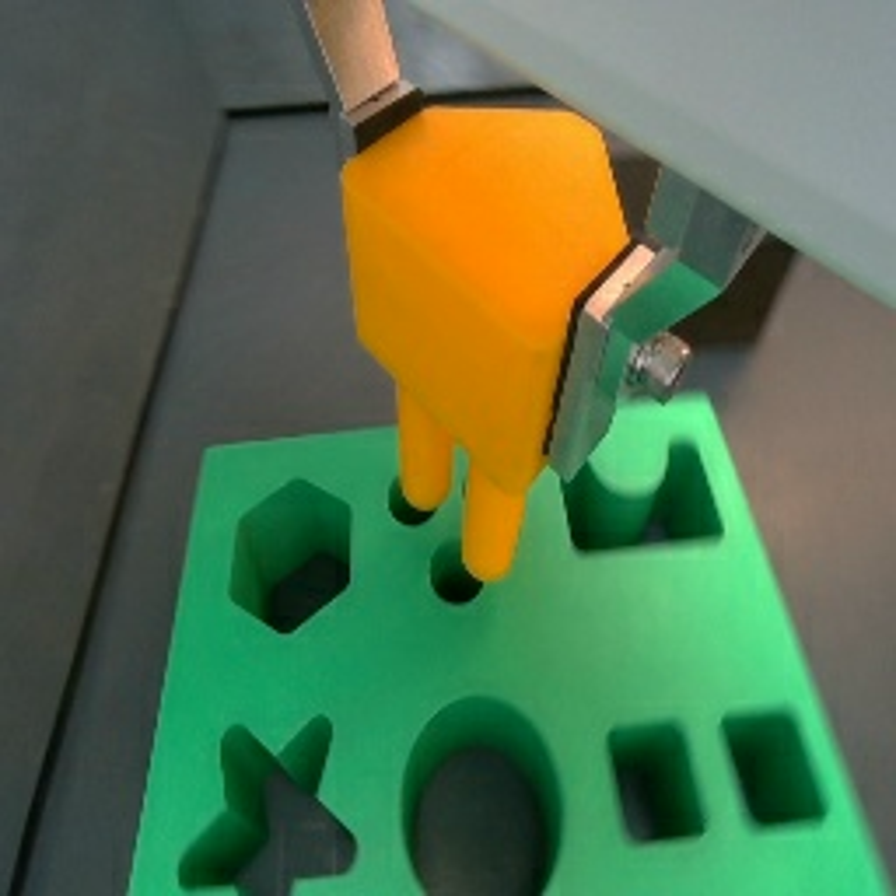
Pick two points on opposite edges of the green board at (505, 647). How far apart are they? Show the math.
Actual size ≈ 22.8 cm
Edges: (173, 647), (796, 647)
Apparent size = 796 - 173 = 623 px
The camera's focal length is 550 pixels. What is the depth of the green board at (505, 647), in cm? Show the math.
Distance = focal length × actual size / apparent size = 550 × 22.8 / 623 = 20.1 cm
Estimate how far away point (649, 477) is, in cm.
22.9
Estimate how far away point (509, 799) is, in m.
0.219
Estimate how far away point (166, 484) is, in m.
0.297
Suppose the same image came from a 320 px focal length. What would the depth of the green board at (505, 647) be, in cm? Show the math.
Distance = focal length × actual size / apparent size = 320 × 22.8 / 623 = 11.7 cm
